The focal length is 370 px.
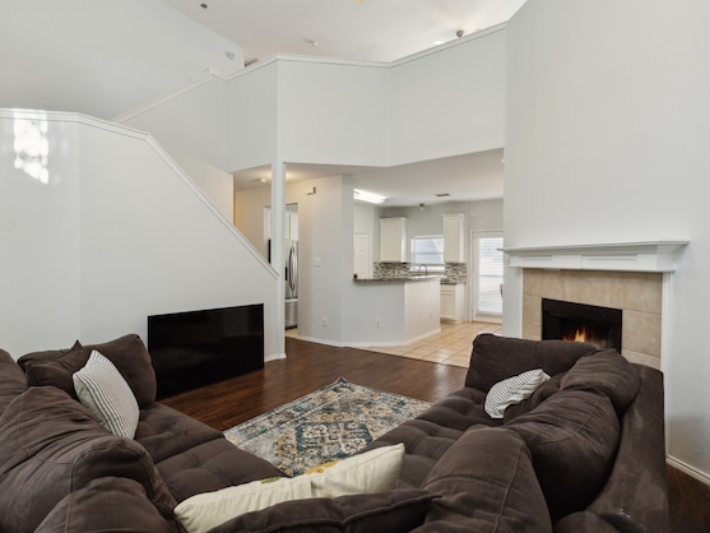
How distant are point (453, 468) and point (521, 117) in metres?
3.82

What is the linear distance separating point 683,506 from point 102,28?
7.56m

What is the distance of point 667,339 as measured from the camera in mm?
2491

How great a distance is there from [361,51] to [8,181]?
20.6 ft

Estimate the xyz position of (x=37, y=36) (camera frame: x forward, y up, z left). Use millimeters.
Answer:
(4424, 2838, 3920)

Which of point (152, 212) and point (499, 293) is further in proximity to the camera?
point (499, 293)

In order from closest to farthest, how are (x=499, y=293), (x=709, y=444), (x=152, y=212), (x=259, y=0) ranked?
(x=709, y=444) < (x=152, y=212) < (x=259, y=0) < (x=499, y=293)

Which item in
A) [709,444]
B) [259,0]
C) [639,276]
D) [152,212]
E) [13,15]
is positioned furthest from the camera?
[259,0]

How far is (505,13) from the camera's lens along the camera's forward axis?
5.99 metres

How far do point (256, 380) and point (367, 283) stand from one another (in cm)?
236

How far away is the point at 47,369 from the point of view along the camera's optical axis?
155 cm

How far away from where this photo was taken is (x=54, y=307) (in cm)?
293

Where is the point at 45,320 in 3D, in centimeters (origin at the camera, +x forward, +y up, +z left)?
(290, -44, 250)

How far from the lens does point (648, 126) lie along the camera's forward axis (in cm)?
257

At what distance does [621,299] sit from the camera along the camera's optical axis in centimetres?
280

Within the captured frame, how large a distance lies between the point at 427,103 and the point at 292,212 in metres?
3.44

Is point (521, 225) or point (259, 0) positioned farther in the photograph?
point (259, 0)

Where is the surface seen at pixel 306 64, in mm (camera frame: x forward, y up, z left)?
(4995, 2716, 660)

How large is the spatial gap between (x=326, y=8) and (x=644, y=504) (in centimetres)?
688

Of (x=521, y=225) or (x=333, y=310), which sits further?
(x=333, y=310)

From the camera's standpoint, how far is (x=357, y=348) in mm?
5514

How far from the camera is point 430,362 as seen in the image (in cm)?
482

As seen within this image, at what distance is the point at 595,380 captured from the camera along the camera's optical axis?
1479mm
